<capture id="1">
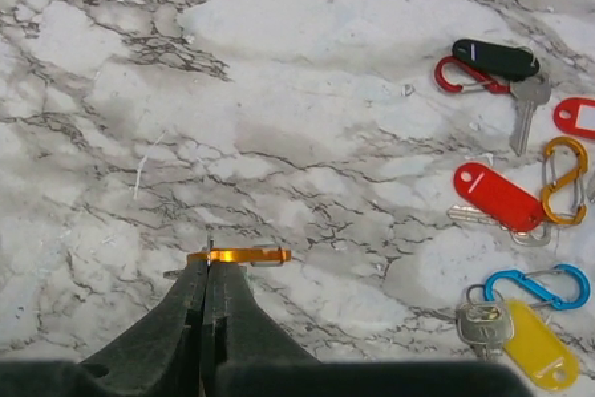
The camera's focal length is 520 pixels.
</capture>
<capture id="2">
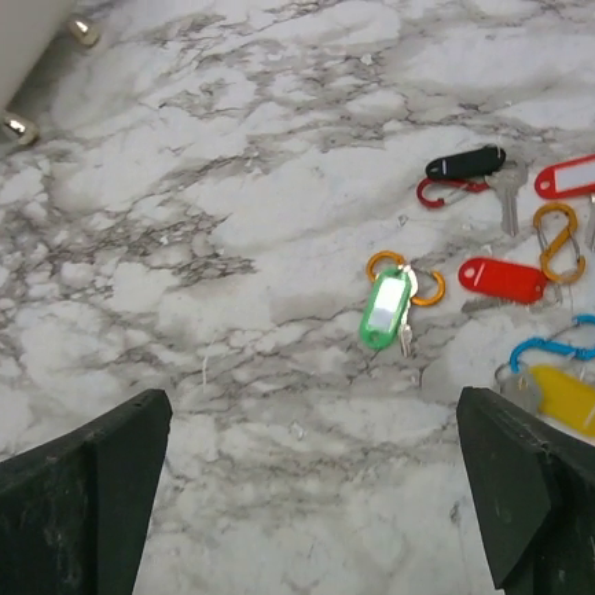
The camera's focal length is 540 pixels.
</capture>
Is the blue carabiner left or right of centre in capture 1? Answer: right
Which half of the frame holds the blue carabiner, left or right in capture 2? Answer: right
